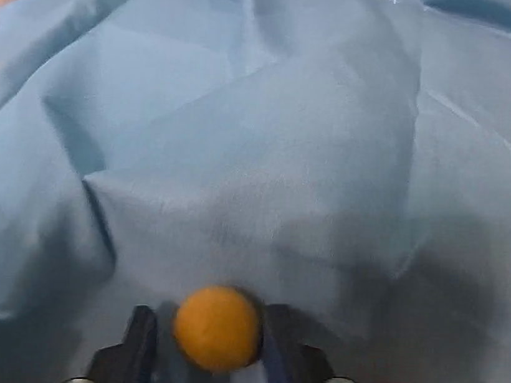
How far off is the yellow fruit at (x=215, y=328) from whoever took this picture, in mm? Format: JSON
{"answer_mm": 106}
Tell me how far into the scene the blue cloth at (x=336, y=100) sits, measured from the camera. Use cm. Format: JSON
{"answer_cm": 13.7}
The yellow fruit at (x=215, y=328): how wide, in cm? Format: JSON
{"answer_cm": 2.5}
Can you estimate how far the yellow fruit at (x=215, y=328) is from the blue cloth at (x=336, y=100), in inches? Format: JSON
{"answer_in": 3.7}
